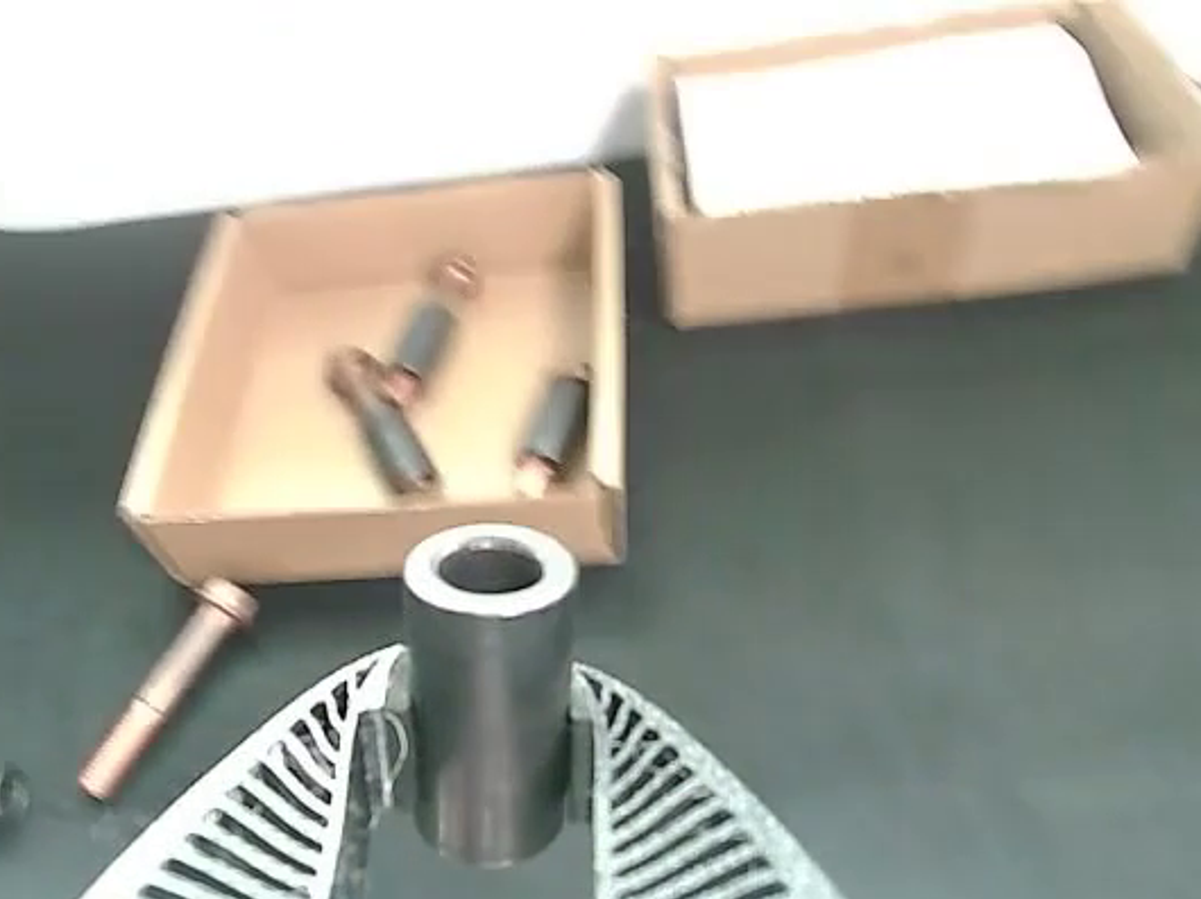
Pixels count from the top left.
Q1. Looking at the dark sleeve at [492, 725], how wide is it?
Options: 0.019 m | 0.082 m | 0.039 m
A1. 0.019 m

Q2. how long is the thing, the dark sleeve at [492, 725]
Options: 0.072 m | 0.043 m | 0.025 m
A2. 0.043 m

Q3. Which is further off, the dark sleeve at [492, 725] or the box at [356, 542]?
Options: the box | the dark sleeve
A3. the box

